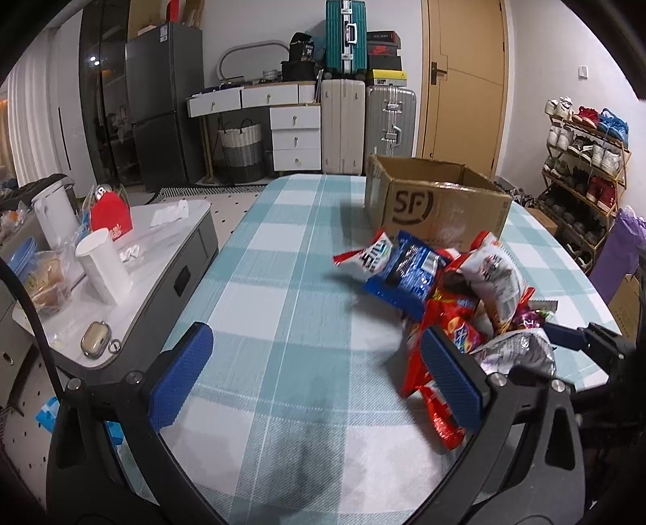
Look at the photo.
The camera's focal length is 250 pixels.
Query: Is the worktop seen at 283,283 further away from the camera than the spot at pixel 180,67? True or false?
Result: false
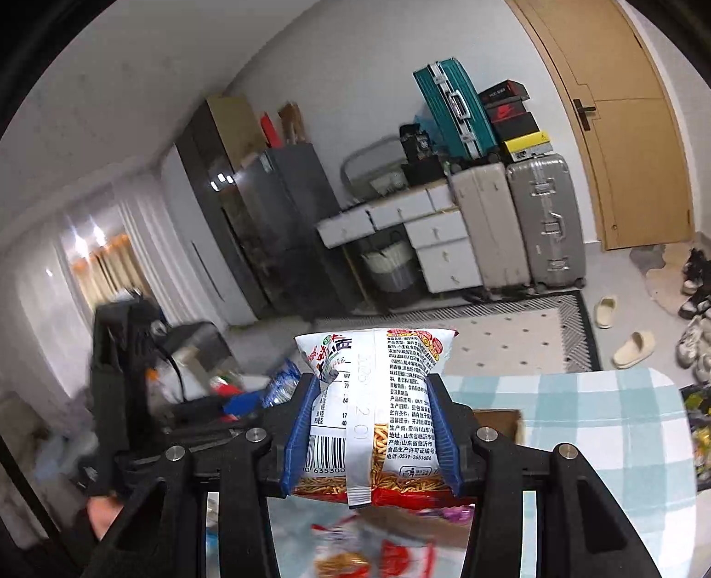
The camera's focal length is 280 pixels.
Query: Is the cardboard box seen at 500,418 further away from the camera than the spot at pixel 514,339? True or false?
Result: false
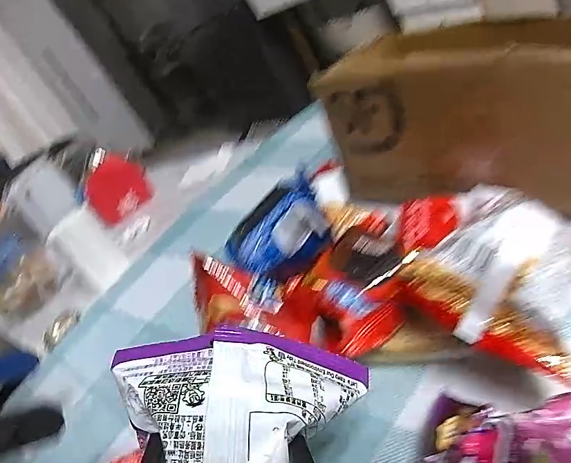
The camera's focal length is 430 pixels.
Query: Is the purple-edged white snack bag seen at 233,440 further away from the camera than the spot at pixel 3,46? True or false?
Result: false
